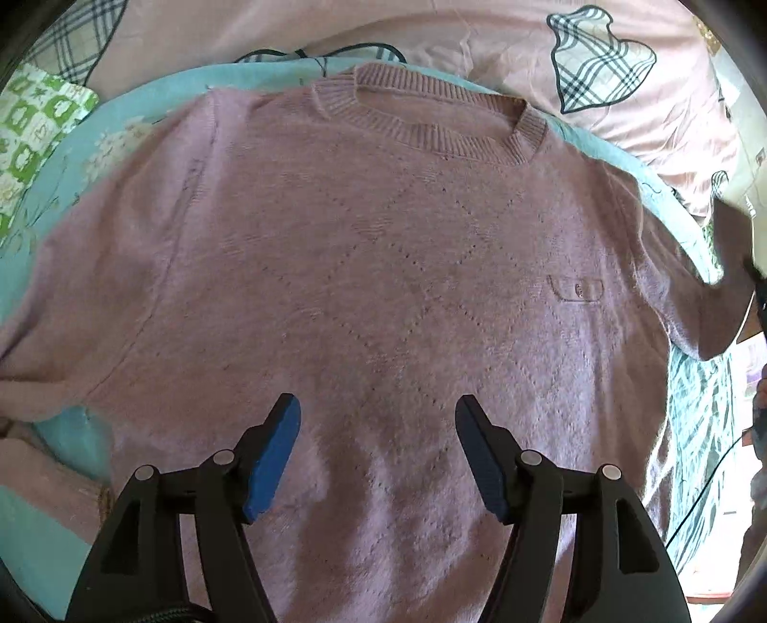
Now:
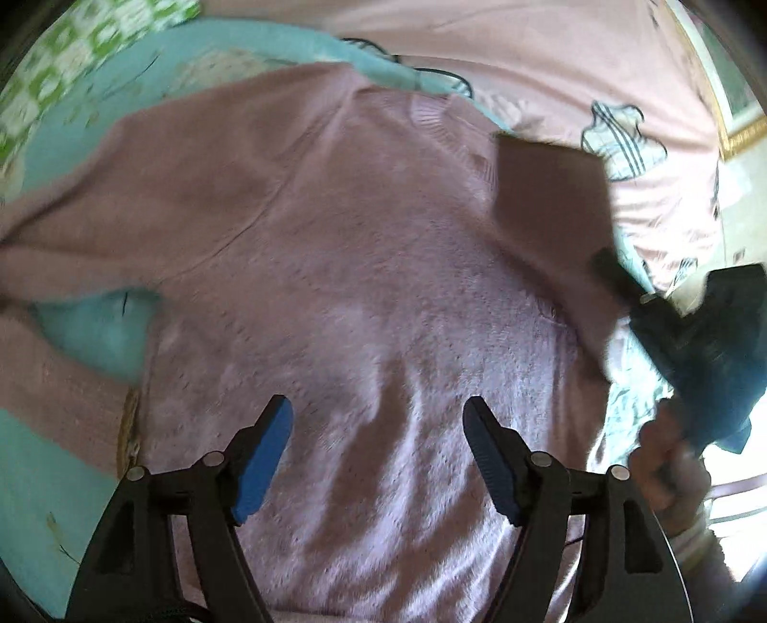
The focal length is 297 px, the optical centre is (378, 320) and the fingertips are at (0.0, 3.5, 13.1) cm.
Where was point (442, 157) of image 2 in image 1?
[366, 143]
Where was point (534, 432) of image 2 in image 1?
[570, 456]
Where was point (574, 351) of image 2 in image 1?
[616, 330]
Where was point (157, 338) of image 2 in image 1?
[112, 440]
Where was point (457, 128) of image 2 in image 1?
[383, 101]
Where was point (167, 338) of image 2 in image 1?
[118, 440]
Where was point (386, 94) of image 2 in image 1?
[281, 99]
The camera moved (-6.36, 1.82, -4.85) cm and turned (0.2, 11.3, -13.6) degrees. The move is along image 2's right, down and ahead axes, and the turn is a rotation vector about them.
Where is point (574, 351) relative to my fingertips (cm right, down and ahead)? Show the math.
In image 1: (616, 330)
Lens distortion: too large to triangulate
Depth by eye ≈ 26.6 cm
Right of the camera ≈ 20.9 cm
Down from the camera ≈ 3.3 cm
Offset = (right, down, depth) - fingertips = (20.9, 3.3, 26.6) - (0.0, 3.5, 13.1) = (20.9, -0.2, 13.5) cm
If I closed now, would that point be between the fingertips? no
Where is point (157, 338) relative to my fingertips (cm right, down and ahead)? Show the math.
In image 1: (112, 440)
Lens distortion: too large to triangulate
Depth by eye ≈ 12.4 cm
Right of the camera ≈ -11.6 cm
Down from the camera ≈ 0.9 cm
Offset = (right, down, depth) - fingertips = (-11.6, 0.9, 12.4) - (0.0, 3.5, 13.1) = (-11.6, -2.6, -0.7) cm
If I closed now, would that point be between the fingertips? no
